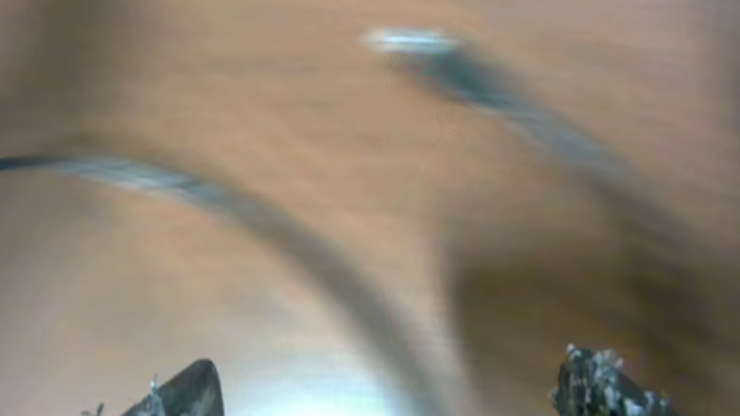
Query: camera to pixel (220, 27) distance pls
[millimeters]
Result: Around 226 millimetres.
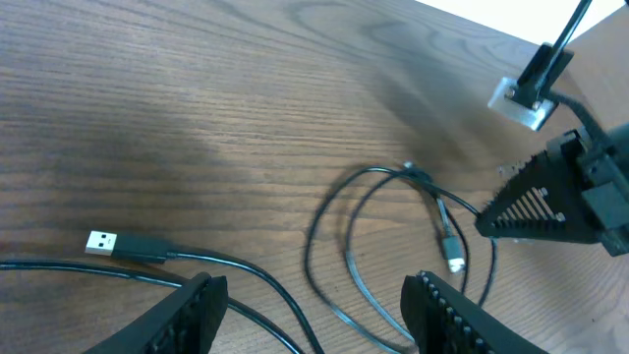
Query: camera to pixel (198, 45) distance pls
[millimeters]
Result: Around 269 millimetres.
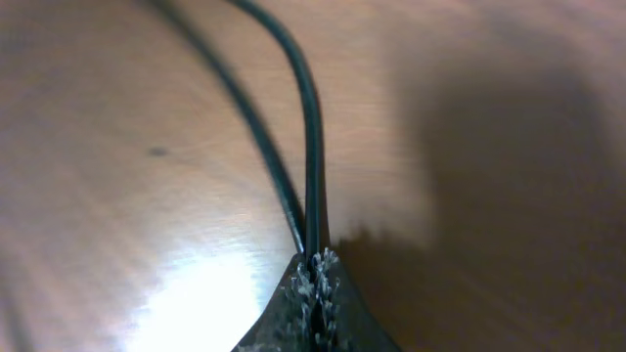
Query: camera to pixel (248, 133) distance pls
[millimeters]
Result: Around 115 millimetres.
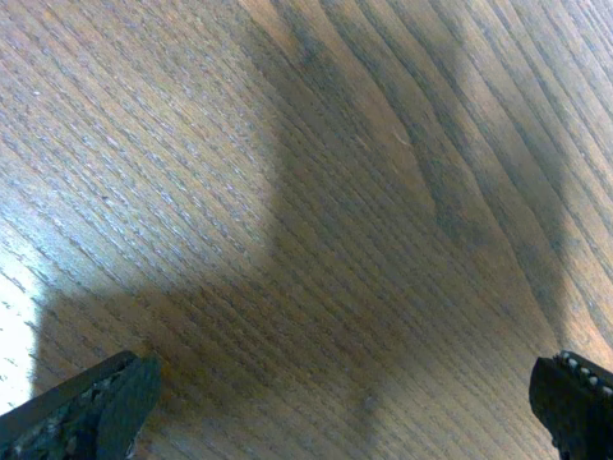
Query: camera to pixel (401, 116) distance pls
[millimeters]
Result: Around 125 millimetres.
